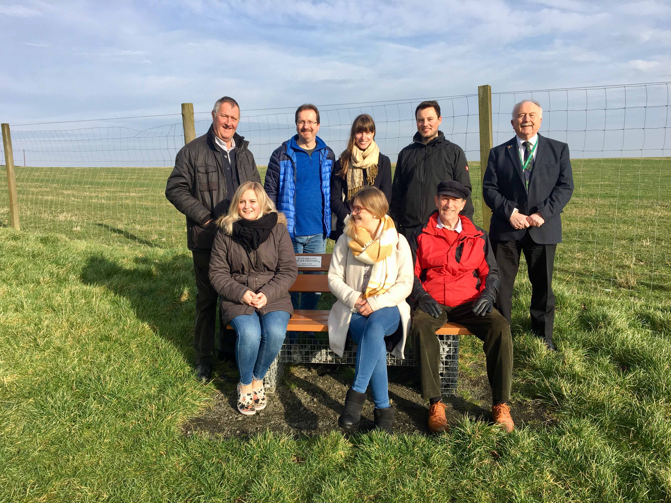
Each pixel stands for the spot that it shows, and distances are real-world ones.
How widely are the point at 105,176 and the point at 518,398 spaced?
30165 mm

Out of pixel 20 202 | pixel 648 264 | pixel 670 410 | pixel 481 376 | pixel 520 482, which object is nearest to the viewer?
pixel 520 482

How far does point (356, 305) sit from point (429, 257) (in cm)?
75

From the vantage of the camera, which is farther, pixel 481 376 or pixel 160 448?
pixel 481 376

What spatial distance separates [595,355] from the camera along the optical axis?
13.5 ft

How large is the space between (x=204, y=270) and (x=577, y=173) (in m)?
29.1

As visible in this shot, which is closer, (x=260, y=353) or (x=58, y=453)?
(x=58, y=453)

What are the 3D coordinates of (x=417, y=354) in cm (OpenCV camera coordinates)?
(59, 73, 342)

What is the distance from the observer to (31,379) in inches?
146

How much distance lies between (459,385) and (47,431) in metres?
3.04

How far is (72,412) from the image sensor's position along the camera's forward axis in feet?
10.8

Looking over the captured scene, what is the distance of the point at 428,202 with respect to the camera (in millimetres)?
4422

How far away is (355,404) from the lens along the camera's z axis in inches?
126

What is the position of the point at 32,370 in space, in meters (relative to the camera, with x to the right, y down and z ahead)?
(-2.42, 0.95, 3.85)

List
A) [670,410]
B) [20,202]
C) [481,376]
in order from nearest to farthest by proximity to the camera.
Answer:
1. [670,410]
2. [481,376]
3. [20,202]

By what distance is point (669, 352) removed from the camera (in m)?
3.95

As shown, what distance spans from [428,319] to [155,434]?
2038 mm

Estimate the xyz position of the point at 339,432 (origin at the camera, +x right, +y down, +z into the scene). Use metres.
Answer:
(0.03, 1.22, 3.26)

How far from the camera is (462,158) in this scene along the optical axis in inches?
173

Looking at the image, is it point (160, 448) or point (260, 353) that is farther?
point (260, 353)

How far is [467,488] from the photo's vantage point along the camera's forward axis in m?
2.64

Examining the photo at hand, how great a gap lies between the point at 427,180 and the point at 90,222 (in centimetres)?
1056

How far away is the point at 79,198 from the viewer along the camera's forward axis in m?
17.2
